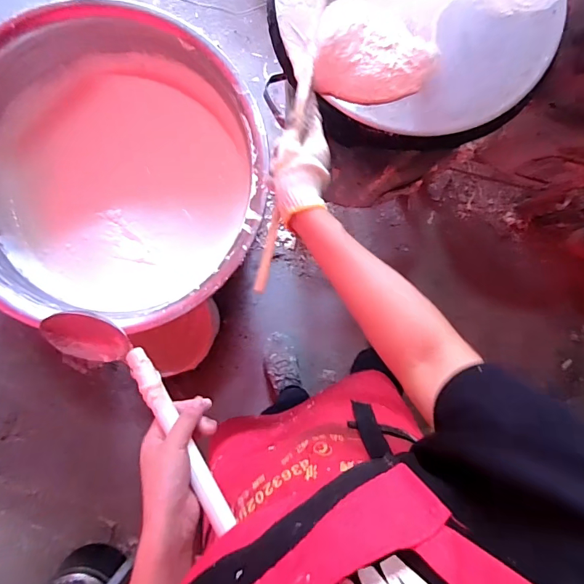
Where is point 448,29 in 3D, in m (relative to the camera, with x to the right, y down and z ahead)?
(0.200, -0.340, 0.514)

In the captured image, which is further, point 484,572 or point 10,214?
point 10,214

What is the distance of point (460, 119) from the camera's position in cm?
52.2

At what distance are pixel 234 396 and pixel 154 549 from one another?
988 millimetres

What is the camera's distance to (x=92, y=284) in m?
0.742

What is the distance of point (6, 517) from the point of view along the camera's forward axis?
1391 mm

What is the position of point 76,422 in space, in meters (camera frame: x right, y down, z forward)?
(-0.733, 0.435, 1.419)

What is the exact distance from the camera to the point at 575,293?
143.4cm

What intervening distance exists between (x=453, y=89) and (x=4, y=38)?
705 millimetres

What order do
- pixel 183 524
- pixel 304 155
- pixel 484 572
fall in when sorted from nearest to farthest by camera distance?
pixel 484 572 → pixel 183 524 → pixel 304 155

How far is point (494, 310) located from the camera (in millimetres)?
1455

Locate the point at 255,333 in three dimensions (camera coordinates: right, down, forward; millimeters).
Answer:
(-123, 132, 1374)

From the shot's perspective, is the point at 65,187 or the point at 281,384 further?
the point at 281,384

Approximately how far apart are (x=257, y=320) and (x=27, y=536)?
1.035 meters

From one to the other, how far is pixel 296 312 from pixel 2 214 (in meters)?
0.856

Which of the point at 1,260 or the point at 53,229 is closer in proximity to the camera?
the point at 1,260

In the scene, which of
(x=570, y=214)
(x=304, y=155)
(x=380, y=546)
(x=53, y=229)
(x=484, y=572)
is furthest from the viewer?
(x=570, y=214)

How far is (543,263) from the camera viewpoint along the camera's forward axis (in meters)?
1.408

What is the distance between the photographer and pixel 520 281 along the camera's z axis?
143.0cm

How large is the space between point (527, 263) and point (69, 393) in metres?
1.612

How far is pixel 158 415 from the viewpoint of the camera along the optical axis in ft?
1.424

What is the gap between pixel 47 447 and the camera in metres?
1.401

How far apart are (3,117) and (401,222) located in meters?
1.130
